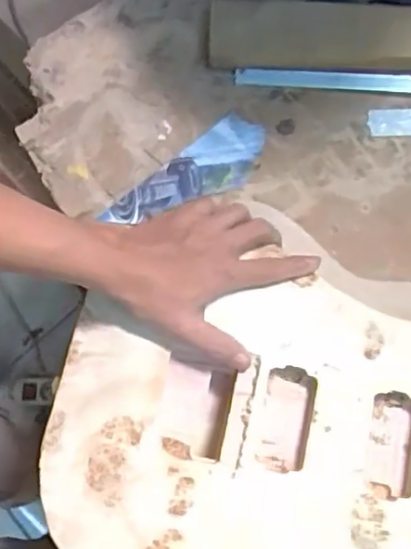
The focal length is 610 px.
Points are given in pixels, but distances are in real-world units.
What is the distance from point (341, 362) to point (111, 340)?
0.19 meters

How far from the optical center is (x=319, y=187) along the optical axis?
0.66 metres

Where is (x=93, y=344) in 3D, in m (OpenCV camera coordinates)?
(-0.095, 0.058, 0.515)

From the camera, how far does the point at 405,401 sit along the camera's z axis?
0.52 meters

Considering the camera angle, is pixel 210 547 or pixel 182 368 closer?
pixel 210 547

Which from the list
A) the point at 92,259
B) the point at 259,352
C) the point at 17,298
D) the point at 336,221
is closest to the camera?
the point at 92,259

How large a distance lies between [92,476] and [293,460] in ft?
0.54

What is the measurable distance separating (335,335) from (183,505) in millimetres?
185

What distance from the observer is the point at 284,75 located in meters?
0.68

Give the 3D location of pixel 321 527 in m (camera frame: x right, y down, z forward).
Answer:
(0.089, 0.194, 0.479)

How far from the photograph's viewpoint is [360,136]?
665 mm

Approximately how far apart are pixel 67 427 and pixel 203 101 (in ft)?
1.22

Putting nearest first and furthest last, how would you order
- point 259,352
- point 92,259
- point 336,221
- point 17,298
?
point 92,259 → point 259,352 → point 336,221 → point 17,298

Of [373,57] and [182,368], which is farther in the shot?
[373,57]

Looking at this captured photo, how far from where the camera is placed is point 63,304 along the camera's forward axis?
51.14 inches

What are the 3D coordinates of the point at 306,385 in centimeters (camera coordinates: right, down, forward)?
(8.5, 9.4, 52.2)

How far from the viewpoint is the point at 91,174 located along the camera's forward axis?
649 millimetres

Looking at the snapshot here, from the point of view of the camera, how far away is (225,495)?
47.9 centimetres

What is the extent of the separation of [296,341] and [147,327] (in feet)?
0.41

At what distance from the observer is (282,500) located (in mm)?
482

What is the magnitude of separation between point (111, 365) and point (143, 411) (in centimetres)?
4.7

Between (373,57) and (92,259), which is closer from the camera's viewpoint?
(92,259)

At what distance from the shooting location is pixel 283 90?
681 millimetres
